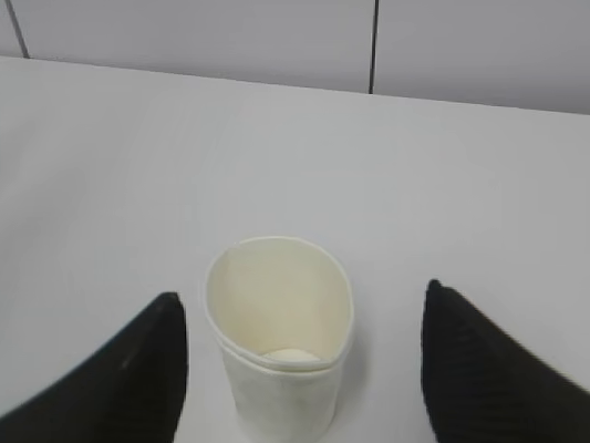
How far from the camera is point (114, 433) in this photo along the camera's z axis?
3.12 inches

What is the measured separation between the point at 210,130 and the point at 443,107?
230mm

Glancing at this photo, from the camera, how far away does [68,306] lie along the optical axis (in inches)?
14.18

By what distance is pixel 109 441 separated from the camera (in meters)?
0.077

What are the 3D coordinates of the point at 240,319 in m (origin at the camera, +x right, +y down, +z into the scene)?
(-0.028, 0.051, 0.284)

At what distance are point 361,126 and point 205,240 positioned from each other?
20.1 cm

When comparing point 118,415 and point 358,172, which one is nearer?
point 118,415

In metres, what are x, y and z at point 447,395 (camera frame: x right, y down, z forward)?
(0.030, 0.034, 0.106)

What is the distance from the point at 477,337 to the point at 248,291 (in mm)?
194

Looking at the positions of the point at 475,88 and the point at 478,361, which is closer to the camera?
the point at 478,361

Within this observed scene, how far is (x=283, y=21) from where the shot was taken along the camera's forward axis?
54.4 centimetres

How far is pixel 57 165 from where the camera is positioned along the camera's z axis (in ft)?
1.572

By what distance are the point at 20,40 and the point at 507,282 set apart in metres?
0.596

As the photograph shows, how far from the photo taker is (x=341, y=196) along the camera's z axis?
0.437 meters

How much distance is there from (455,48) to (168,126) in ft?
0.944

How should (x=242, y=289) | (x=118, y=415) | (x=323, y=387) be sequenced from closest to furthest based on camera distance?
(x=118, y=415) → (x=323, y=387) → (x=242, y=289)

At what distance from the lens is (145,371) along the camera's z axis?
0.094 meters

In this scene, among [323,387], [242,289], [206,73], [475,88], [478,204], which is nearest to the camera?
[323,387]

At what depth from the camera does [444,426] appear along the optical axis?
0.107 m

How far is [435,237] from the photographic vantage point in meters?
0.397

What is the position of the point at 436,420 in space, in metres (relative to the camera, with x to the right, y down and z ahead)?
(0.029, 0.040, 0.112)

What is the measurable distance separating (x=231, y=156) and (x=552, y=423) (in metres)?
0.430

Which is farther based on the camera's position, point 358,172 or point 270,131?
point 270,131
